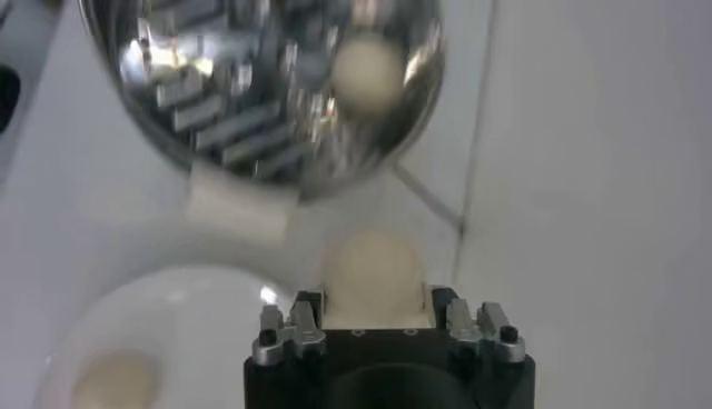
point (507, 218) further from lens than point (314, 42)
Yes.

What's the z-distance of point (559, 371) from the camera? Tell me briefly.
The z-distance from the camera to point (559, 371) is 65 centimetres.

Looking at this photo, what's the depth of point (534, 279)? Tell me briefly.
Relative to the camera, point (534, 279) sits at a depth of 64 centimetres.

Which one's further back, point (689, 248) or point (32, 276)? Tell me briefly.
Of point (689, 248) and point (32, 276), the one farther from the camera is point (689, 248).

